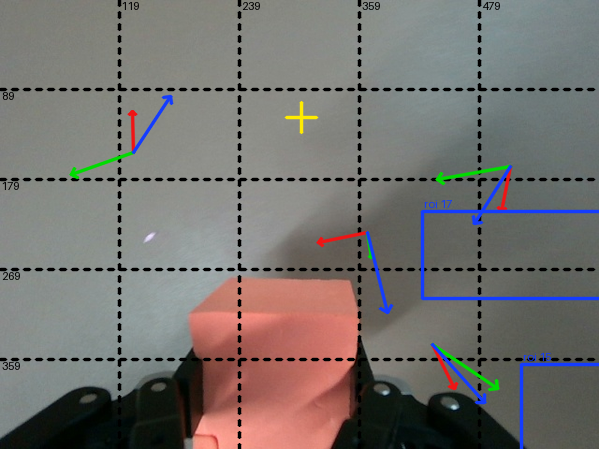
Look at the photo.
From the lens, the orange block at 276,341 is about 0.13 meters away.
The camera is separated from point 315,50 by 0.23 meters.
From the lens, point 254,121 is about 0.23 meters away.
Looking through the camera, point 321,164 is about 0.23 meters away.
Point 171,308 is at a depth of 0.25 meters.
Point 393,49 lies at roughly 0.23 meters from the camera.
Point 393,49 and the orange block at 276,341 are 0.19 meters apart.
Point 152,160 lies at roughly 0.24 meters from the camera.
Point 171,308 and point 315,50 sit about 0.19 meters from each other.
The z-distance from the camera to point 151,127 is 0.24 meters.
